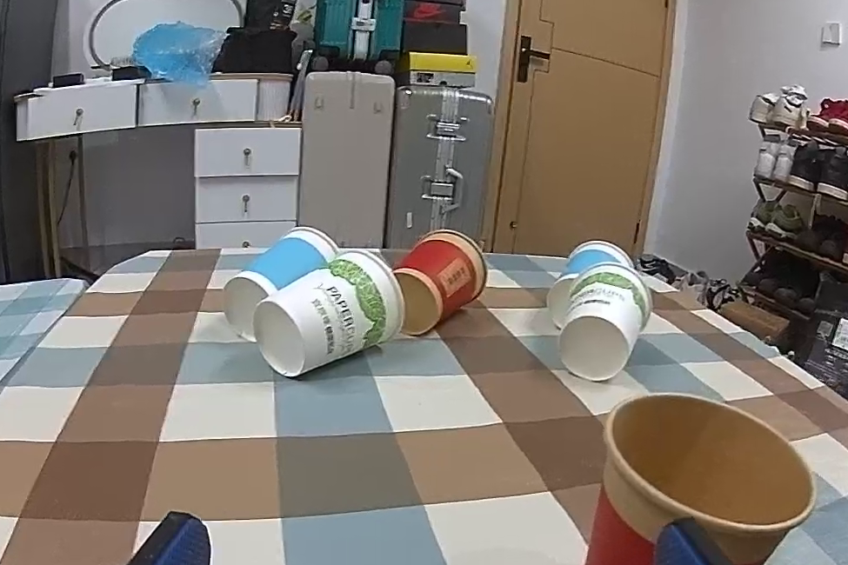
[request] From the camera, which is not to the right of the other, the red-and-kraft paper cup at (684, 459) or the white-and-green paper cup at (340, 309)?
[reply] the white-and-green paper cup
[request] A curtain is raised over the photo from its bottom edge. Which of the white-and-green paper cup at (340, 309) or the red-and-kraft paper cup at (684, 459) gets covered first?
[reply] the red-and-kraft paper cup
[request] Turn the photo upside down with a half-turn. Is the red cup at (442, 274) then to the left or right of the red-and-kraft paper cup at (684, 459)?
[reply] right
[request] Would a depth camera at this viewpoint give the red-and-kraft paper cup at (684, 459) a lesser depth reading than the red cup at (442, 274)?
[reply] yes
